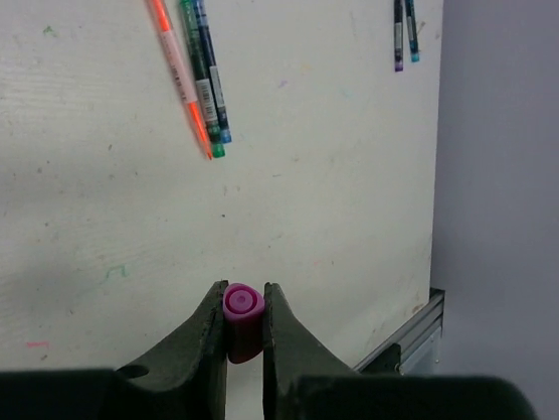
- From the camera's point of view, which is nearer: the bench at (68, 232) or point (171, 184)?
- Of the two, the bench at (68, 232) and point (171, 184), the one nearest the camera is the bench at (68, 232).
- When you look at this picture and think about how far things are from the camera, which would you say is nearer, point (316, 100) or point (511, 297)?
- From the camera's viewpoint, the closer of point (316, 100) and point (511, 297) is point (316, 100).
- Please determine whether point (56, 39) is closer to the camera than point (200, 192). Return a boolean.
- True
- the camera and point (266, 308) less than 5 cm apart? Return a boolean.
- False
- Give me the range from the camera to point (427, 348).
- Measured from the camera, point (427, 348) is 71.7 cm away.
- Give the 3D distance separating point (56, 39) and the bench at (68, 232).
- Point (56, 39) and the bench at (68, 232) sit about 11.0 cm from each other.
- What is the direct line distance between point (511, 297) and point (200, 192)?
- The real-world distance between point (511, 297) and point (200, 192) is approximately 60.9 cm.
